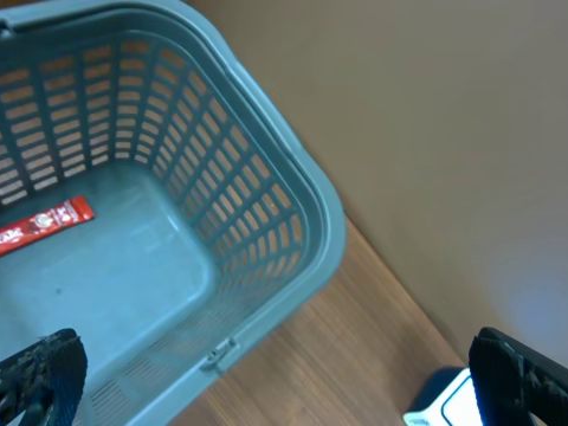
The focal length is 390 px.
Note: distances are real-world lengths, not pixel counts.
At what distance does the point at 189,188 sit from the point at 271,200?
0.139 metres

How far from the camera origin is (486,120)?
1.479ft

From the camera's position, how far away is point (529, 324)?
1.842ft

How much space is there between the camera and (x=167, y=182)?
1.716 ft

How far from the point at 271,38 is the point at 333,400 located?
1.884 feet

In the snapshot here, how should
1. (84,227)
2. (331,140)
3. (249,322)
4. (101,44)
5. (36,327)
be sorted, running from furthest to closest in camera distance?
(331,140), (84,227), (36,327), (101,44), (249,322)

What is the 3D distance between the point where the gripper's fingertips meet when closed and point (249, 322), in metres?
0.195

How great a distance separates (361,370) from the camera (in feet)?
2.000

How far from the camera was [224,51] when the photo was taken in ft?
1.184

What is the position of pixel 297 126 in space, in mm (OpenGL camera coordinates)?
(24, 156, -692)

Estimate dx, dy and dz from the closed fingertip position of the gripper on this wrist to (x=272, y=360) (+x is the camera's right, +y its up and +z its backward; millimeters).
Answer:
(-15, -181, -463)

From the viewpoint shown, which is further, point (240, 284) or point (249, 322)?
point (240, 284)

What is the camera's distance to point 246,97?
0.360 m

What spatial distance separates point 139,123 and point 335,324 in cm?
41.9

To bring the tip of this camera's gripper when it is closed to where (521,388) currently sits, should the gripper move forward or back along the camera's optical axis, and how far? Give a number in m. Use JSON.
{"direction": "back", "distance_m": 0.018}

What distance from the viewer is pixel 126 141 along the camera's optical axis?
1.617 ft

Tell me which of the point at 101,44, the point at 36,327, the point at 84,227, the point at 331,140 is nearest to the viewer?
the point at 101,44

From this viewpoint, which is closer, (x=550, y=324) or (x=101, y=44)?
(x=101, y=44)

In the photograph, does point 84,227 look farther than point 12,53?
Yes

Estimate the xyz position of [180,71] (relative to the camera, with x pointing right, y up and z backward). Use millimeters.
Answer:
(-107, 146, -394)

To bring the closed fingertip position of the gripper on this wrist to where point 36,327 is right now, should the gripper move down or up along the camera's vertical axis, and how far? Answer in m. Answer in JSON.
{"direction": "down", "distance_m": 0.093}

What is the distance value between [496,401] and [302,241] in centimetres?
28.1

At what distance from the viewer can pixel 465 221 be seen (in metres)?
0.547

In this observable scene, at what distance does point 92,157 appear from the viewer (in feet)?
1.588

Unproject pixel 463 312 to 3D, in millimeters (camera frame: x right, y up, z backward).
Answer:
(301, -168, -643)

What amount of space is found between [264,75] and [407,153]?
0.293 meters

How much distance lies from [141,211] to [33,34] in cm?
26.2
